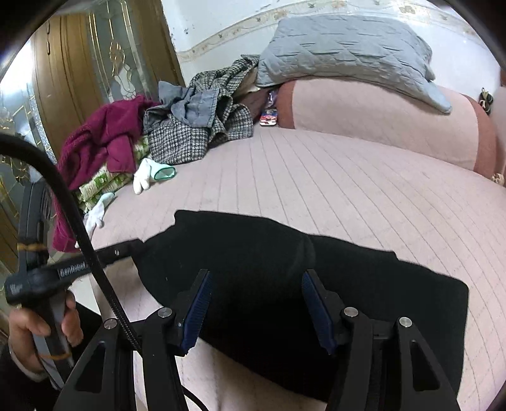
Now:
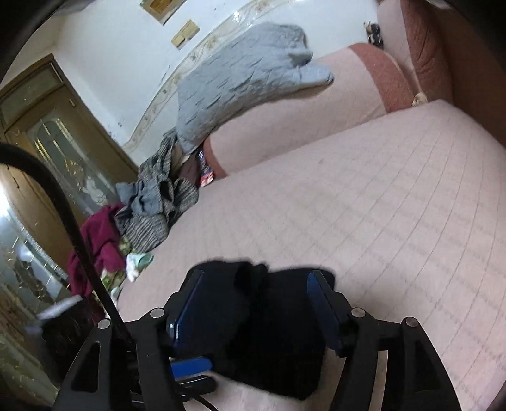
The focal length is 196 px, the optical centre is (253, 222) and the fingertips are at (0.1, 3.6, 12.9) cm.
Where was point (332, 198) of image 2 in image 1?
[445, 218]
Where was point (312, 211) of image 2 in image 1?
[428, 218]
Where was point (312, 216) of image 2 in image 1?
[428, 224]
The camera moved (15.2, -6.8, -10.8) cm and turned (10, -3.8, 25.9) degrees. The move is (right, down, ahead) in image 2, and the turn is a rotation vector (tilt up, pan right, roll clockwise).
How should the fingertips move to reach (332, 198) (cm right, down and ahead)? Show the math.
Same point in image 1: (445, 218)
Lens distortion: too large to triangulate
Depth by eye ≈ 28.9 cm
Right of the camera ≈ 12.6 cm
Down from the camera ≈ -3.8 cm
From the fingertips = (right, down, depth) - fingertips = (12.6, -3.8, 28.9) - (0.1, 3.6, 12.9) = (12.5, -7.4, 16.0) cm
Would the fingertips close on that exact spot? no
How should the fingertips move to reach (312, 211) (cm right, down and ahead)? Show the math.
Same point in image 1: (428, 218)
Lens distortion: too large to triangulate
Depth by eye ≈ 30.0 cm
Right of the camera ≈ 9.4 cm
Down from the camera ≈ -1.8 cm
From the fingertips = (right, down, depth) - fingertips = (9.4, -1.8, 30.0) - (0.1, 3.6, 12.9) = (9.3, -5.4, 17.1) cm
Would the fingertips close on that exact spot? no
